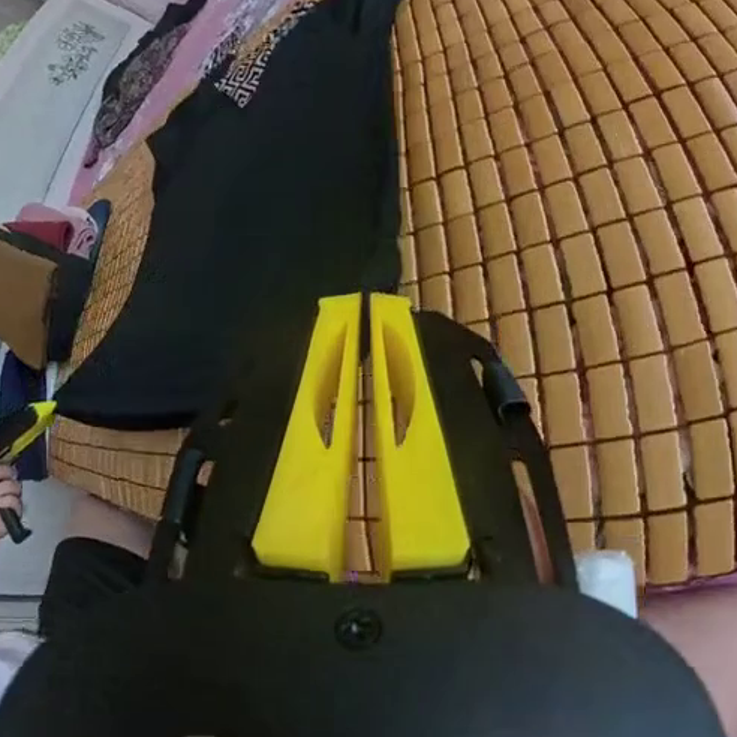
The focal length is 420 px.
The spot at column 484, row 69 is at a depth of 265 millimeters.
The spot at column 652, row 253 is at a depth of 183 millimeters.
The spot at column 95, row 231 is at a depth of 710 millimeters.
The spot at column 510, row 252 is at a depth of 234 millimeters.
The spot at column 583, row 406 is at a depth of 197 millimeters.
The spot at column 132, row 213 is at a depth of 660 millimeters.
